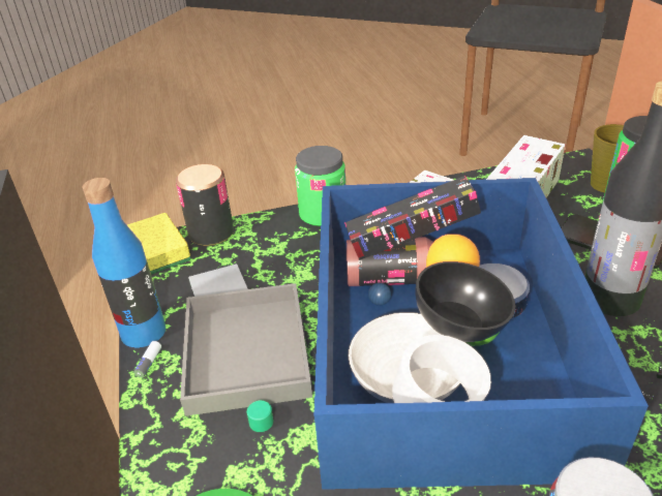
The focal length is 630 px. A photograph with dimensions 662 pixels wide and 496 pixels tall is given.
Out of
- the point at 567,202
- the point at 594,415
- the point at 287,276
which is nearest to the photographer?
the point at 594,415

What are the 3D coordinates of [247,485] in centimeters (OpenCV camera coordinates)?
(-8.7, 24.7, 65.5)

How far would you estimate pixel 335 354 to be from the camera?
79.2 cm

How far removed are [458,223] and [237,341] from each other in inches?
14.18

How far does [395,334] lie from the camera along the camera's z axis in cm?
78.7

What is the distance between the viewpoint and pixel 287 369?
77.7 cm

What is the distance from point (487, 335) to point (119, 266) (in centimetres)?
42.9

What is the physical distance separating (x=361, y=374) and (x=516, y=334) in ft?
0.71

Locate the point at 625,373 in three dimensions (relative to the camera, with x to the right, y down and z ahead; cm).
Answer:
(27.8, 11.9, 59.4)

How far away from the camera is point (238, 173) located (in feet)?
7.96

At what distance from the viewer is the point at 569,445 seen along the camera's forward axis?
60.0 centimetres

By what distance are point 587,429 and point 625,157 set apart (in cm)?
32.9

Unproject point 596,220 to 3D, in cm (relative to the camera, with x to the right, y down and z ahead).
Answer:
(41.5, -4.3, 98.3)

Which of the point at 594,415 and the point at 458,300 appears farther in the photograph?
the point at 458,300

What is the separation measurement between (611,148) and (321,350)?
640mm

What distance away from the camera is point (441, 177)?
3.520ft

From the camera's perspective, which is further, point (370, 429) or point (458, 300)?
point (458, 300)

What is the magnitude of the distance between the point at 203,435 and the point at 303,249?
1.165ft

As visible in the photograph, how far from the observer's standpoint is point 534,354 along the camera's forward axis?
77.4 cm

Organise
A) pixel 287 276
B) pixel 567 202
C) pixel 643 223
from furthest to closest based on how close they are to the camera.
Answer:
1. pixel 567 202
2. pixel 287 276
3. pixel 643 223

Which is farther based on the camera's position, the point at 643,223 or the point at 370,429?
the point at 643,223

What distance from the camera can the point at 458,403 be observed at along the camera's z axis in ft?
1.89

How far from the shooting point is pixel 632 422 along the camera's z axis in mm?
578
